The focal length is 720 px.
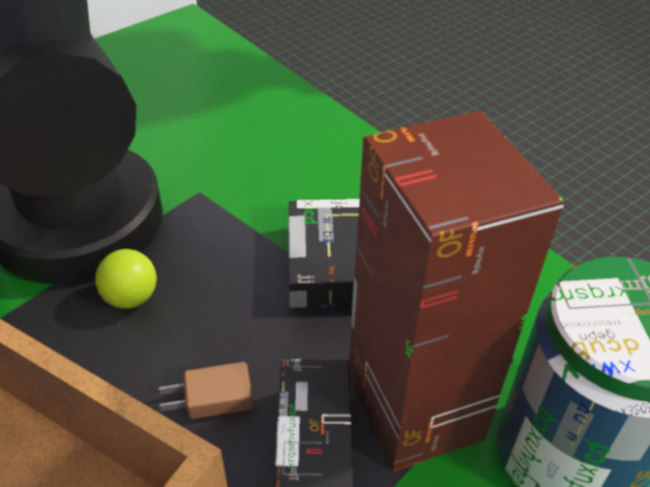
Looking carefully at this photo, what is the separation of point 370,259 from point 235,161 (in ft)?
0.999

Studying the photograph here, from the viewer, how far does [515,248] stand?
326 mm

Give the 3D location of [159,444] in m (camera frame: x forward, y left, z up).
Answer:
(0.375, 0.087, -0.105)

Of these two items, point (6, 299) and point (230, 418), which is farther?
point (6, 299)

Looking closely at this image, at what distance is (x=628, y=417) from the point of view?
1.125ft

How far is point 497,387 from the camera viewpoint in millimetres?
413

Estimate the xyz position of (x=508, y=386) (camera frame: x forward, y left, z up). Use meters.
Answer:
(0.489, -0.122, -0.095)

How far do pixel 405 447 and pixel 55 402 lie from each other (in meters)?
0.210

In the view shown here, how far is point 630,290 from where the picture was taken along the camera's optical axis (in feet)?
1.209

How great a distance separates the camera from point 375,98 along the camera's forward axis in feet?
7.099

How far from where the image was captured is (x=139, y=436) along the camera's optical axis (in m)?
0.384

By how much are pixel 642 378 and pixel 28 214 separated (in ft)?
1.397

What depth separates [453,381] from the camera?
15.33 inches

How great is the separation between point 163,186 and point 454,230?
383 millimetres

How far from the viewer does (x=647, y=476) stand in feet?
1.275

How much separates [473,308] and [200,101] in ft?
1.493

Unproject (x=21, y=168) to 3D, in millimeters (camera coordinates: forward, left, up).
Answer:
(466, 199, 49)

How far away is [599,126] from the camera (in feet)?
6.802

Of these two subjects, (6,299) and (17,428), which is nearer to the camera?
(17,428)

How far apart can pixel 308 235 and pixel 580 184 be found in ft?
4.969
